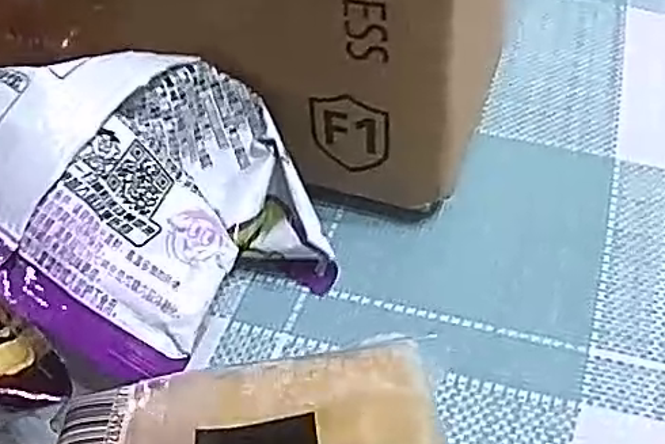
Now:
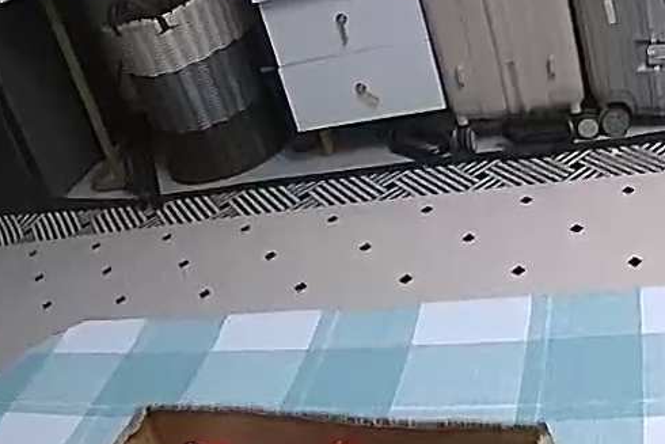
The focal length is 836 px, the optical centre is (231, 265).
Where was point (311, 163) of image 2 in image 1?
out of view
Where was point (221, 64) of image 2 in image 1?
out of view
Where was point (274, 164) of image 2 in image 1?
out of view
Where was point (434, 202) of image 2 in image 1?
out of view
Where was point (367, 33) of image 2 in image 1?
out of view
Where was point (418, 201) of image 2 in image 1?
out of view
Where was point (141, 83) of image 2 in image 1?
out of view
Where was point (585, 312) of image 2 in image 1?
out of view
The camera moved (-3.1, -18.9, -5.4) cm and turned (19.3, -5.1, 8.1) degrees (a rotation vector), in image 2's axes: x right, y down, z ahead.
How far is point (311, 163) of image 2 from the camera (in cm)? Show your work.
Match in image 1: out of view, so can't triangulate
Estimated depth ≈ 201.4 cm
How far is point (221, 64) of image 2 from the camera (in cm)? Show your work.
Match in image 1: out of view, so can't triangulate
Estimated depth ≈ 198.8 cm
